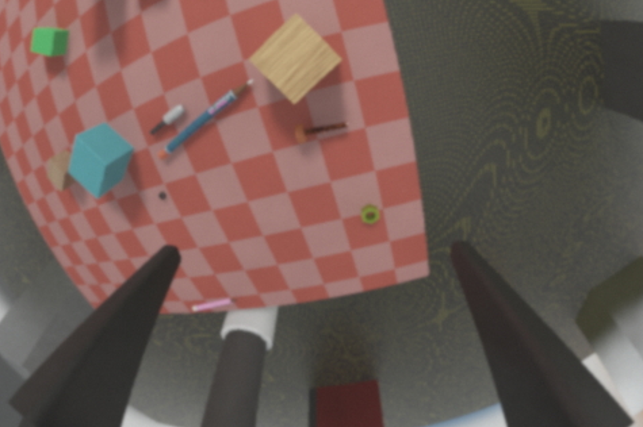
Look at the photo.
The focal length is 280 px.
Q: How much more forward travel do the fingers need to be level with the block at (295, 58)? Give it in metres. No need to be exact. Digits only.
A: 0.15
Q: To get the block at (295, 58) straight ahead of the gripper, up or down in its camera view?
A: up
Q: Hey, is the plug at (169, 118) within 0.2 m of your fingertips right now?
A: nope
Q: To line the hand up with the pen at (202, 120), how far left or right, and how far up or down? Give it in metres. No need to be exact.
A: left 0.13 / up 0.01
